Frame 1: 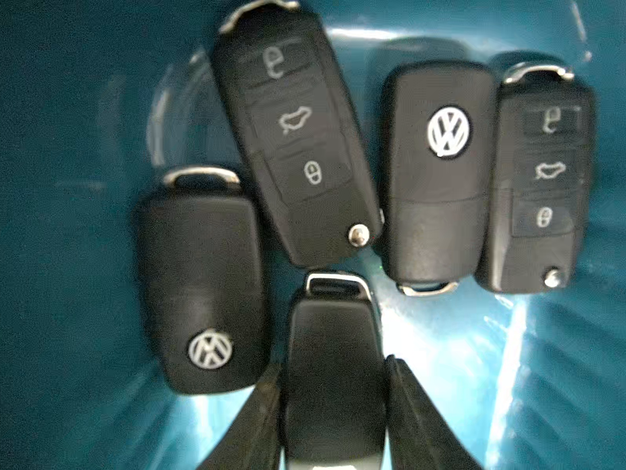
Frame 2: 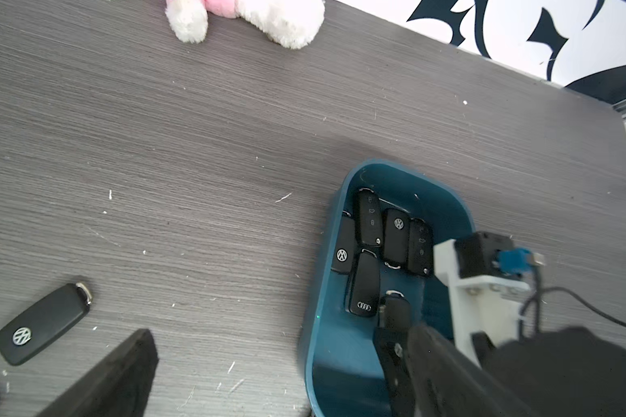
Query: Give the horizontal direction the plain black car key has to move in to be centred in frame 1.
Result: Left
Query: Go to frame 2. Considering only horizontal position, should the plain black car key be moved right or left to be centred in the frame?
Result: Right
